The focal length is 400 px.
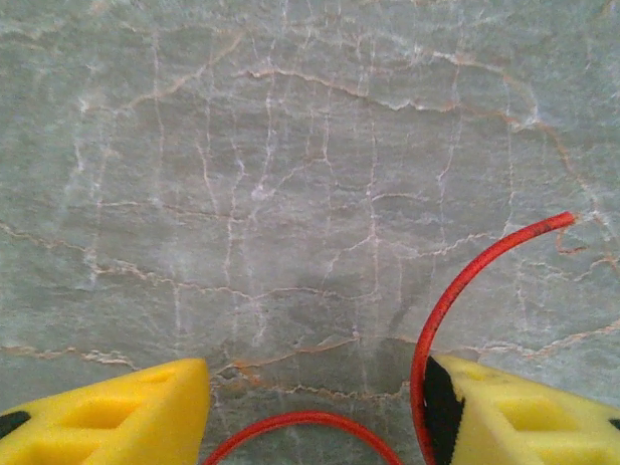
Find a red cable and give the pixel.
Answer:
(461, 286)

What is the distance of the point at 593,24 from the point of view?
14.0cm

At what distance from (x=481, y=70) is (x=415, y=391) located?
0.355 feet

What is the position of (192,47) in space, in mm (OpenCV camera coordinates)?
(-42, -66, 139)

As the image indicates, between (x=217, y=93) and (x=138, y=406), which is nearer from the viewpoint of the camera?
(x=138, y=406)

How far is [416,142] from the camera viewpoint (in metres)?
0.132

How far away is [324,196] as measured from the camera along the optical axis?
128 millimetres

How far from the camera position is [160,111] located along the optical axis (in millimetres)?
135

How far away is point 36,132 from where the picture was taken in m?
0.134

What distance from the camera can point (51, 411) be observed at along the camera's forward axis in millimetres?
67

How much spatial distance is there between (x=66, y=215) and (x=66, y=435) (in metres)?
0.088

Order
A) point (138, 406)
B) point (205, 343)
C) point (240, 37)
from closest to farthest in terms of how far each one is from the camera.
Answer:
point (138, 406) < point (205, 343) < point (240, 37)

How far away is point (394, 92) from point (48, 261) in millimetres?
127

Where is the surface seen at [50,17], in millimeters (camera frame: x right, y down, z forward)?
(-95, -79, 142)

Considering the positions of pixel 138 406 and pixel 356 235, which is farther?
pixel 356 235

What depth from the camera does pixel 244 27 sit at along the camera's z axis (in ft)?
0.462

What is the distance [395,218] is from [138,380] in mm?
85

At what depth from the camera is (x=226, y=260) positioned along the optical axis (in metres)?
0.124
